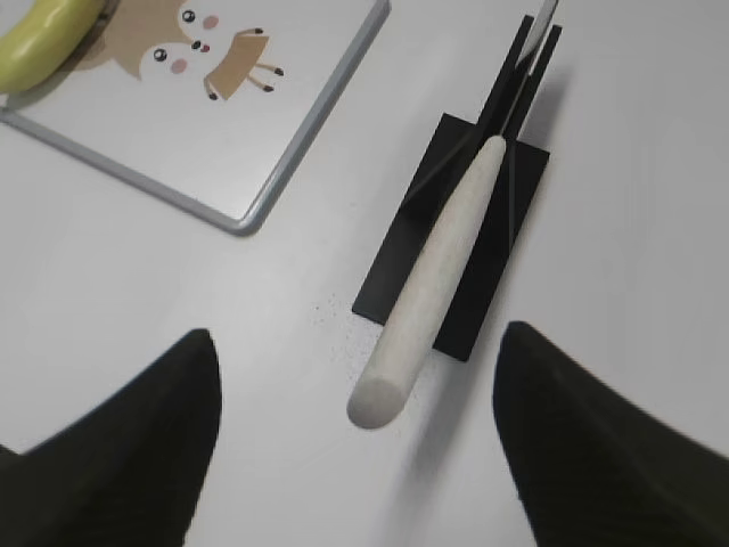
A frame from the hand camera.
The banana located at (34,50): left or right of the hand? left
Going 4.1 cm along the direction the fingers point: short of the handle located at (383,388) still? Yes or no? yes
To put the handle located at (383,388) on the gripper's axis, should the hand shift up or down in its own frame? down
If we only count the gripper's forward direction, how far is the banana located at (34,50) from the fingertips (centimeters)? 31
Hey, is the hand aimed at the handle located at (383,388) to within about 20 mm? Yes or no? no
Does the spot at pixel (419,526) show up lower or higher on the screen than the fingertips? lower
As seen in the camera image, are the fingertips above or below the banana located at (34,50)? below
